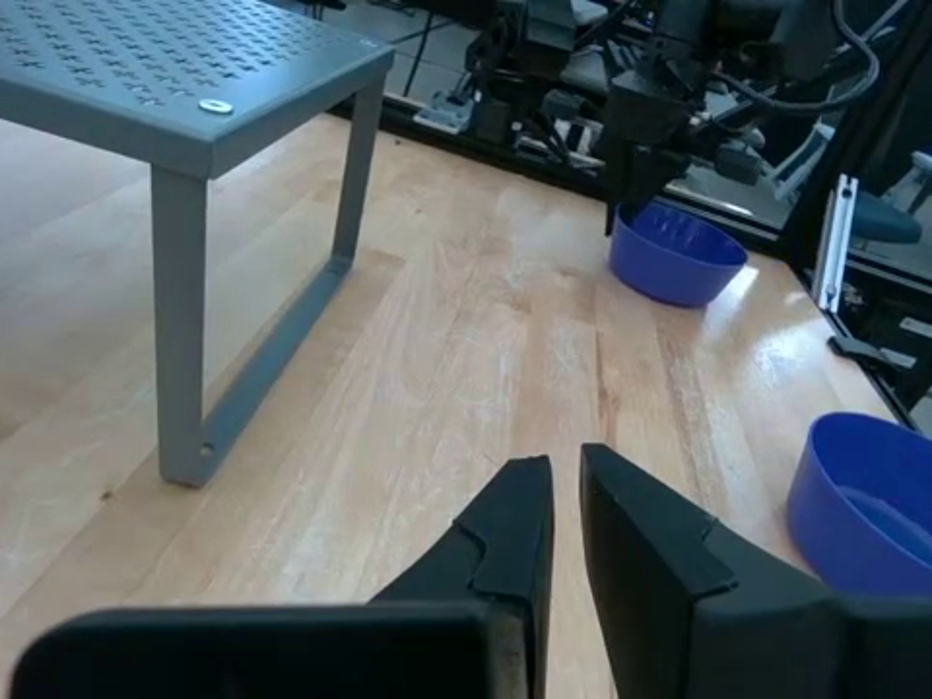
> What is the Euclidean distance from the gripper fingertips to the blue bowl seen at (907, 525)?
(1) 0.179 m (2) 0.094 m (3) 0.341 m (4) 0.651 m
3
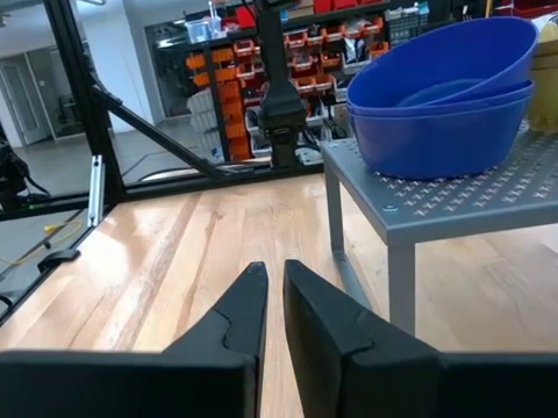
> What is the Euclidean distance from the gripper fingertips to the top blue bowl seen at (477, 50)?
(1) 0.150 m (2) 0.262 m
2
